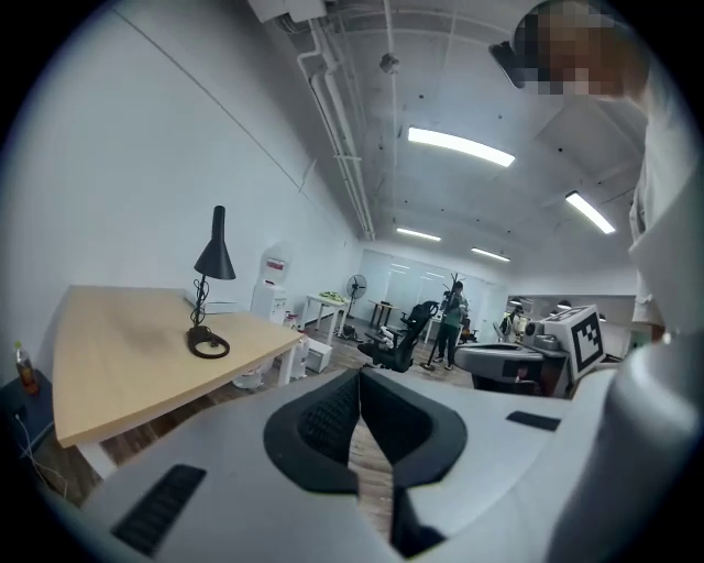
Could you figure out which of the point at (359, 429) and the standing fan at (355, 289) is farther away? The standing fan at (355, 289)
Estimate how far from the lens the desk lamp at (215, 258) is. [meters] 0.437 m
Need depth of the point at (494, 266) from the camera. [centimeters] 447.4 cm
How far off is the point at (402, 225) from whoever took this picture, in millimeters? 5139 mm
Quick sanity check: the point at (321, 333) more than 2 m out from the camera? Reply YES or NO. YES
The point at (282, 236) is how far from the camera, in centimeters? 197.4 cm
